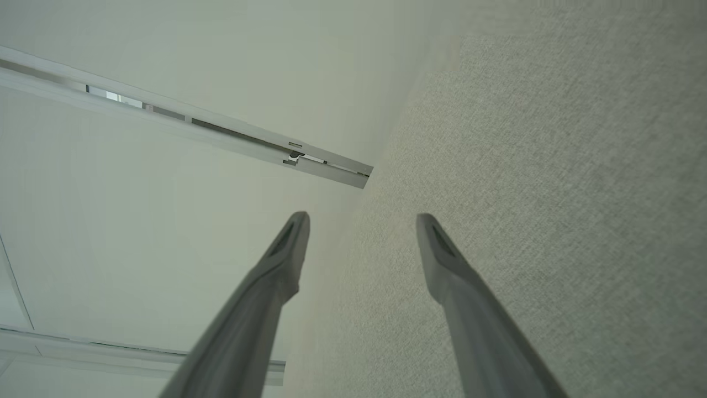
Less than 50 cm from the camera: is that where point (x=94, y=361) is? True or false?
False.
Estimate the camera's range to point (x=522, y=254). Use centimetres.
15.4 cm.
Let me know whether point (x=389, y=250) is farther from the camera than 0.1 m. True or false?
True.
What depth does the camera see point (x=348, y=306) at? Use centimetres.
35.8 cm.
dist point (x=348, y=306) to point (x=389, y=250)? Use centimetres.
11.4 cm.
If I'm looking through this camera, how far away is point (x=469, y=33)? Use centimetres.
27.6 cm.
